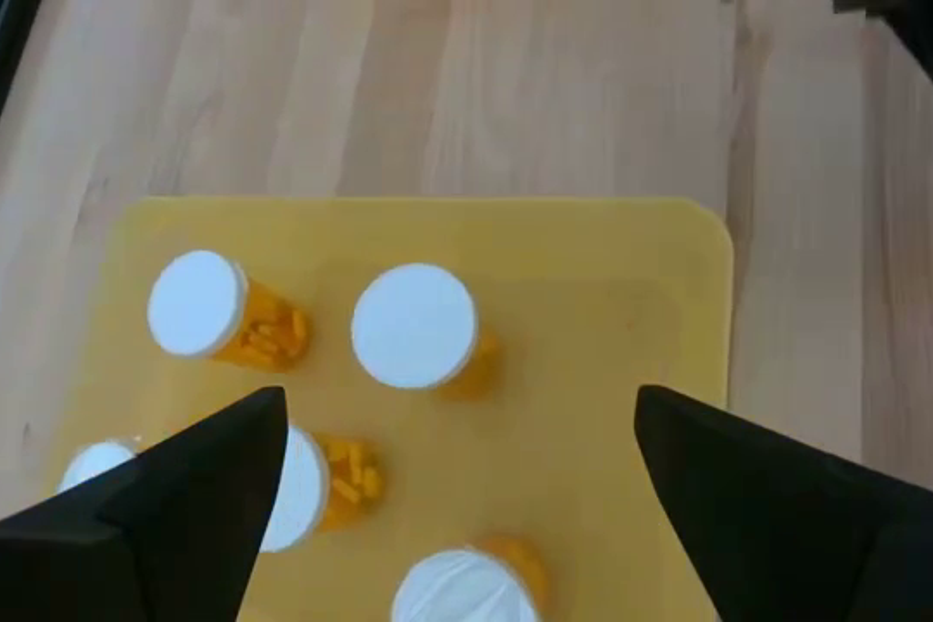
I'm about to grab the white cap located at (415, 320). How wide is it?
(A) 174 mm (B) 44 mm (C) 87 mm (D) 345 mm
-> (B)
